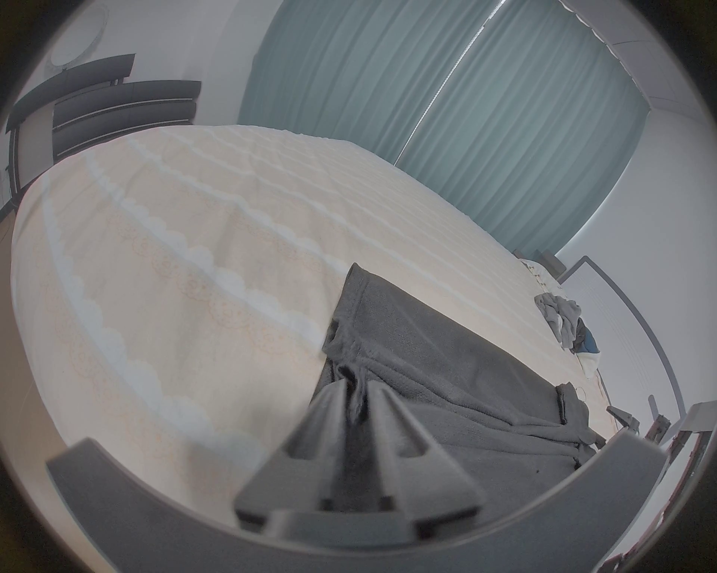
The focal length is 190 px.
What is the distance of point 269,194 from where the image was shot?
0.197 meters

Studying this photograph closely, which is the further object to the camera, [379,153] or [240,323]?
[379,153]

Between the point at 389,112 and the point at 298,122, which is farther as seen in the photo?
the point at 298,122

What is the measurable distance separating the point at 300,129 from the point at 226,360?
187.0 cm

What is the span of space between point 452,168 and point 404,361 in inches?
63.25

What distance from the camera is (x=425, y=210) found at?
1.707 feet

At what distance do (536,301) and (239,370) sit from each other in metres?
0.847

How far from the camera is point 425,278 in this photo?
0.237 metres

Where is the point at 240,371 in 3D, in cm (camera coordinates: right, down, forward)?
(-5.9, 4.2, 8.4)

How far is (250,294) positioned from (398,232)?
0.239 m

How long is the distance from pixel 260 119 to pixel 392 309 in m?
2.126

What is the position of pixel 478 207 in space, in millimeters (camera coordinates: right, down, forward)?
(971, -645, 1341)

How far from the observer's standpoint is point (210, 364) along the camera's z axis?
78mm

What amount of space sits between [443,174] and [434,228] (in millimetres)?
1214

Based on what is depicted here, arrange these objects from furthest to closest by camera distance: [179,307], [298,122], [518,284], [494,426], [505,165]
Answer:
[298,122], [505,165], [518,284], [494,426], [179,307]

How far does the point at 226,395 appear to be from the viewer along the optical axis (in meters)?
0.073

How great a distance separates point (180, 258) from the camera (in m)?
0.100

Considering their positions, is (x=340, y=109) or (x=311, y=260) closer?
(x=311, y=260)

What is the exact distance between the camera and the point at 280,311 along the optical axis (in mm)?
118

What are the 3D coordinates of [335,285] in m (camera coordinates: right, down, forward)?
(-0.019, -0.001, 0.156)

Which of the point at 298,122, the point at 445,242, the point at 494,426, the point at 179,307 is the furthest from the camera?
the point at 298,122

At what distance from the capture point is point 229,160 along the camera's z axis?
21.3cm

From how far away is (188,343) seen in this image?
7.7 cm
